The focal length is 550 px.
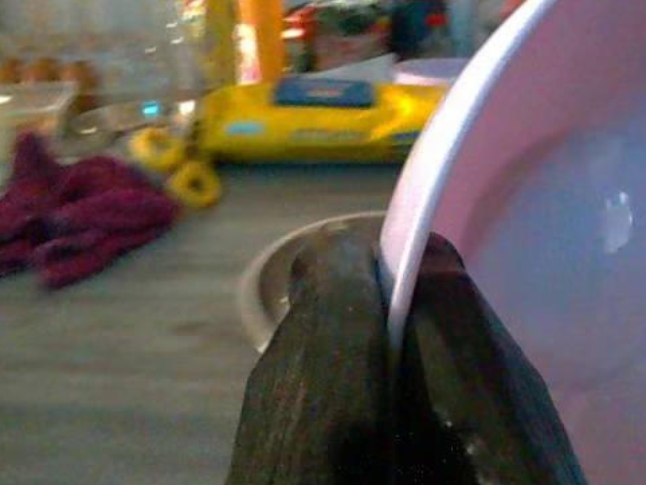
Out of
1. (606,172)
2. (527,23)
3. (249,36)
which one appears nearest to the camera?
(527,23)

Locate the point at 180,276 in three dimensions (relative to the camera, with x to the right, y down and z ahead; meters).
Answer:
(-0.084, 0.020, 0.323)

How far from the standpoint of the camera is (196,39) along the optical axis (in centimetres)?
69.1

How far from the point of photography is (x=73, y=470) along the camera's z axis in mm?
203

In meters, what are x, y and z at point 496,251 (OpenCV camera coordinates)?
(0.039, 0.002, 0.121)

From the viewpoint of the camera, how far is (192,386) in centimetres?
24.1

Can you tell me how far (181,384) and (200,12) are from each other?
0.566m

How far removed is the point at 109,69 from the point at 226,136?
381 mm

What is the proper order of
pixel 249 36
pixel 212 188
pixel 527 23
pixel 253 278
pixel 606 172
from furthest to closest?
pixel 249 36
pixel 212 188
pixel 253 278
pixel 606 172
pixel 527 23

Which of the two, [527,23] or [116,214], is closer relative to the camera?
[527,23]

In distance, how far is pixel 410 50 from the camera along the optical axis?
0.647m

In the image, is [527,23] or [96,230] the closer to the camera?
[527,23]

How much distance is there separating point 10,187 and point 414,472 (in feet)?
1.205

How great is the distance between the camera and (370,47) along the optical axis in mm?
607

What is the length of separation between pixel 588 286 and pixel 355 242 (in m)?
0.079

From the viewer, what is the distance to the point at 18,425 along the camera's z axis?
22.4cm

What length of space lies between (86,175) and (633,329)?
0.342 meters

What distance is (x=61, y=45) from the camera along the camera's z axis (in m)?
0.780

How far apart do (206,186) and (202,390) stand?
0.207 metres

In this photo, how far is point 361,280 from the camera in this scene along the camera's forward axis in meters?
0.070

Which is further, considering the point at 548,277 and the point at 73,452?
the point at 73,452

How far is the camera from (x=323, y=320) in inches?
2.54

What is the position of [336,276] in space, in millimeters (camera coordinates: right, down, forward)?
(2, 4, 71)
